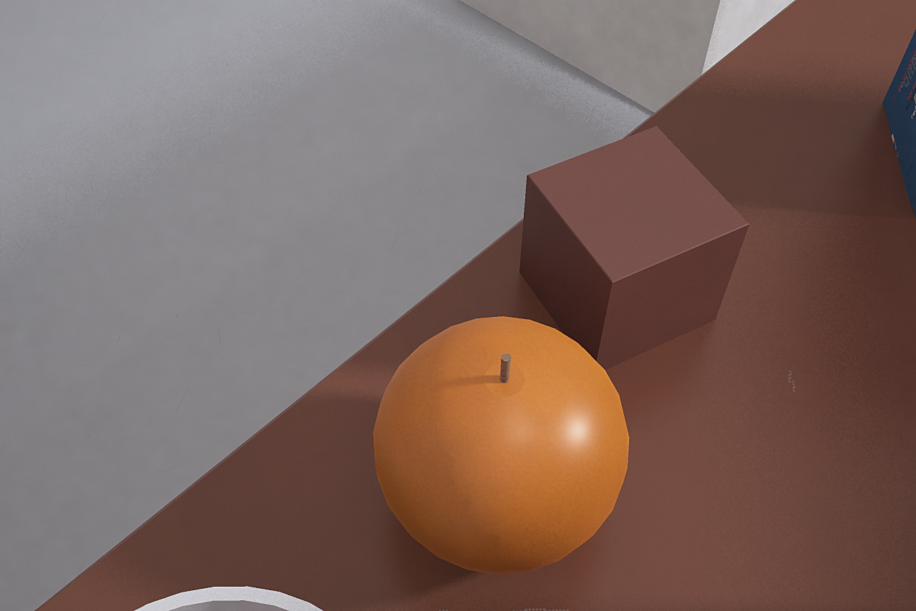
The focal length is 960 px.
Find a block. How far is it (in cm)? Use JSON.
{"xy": [628, 246], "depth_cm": 29.7}
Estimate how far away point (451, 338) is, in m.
0.264
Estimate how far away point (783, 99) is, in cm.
41.7
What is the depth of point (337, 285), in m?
1.275
